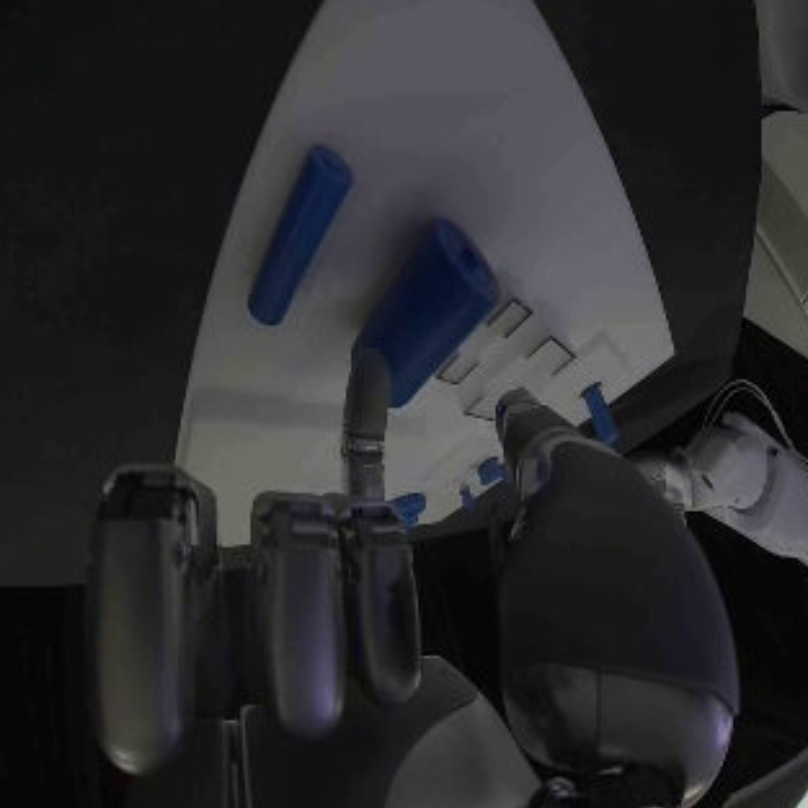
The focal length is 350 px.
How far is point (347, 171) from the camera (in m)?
0.085
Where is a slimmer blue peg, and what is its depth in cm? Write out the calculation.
Pixel: (300, 233)
Endpoints: (256, 315), (337, 153)
Apparent span = √((337 − 256)² + (315 − 153)²) = 181 px
True span ≈ 5.0 cm
Depth = focal length × true span ÷ apparent span = 350 × 5.0 ÷ 181 = 9.7 cm
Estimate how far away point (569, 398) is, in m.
0.278
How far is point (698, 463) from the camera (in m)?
0.321
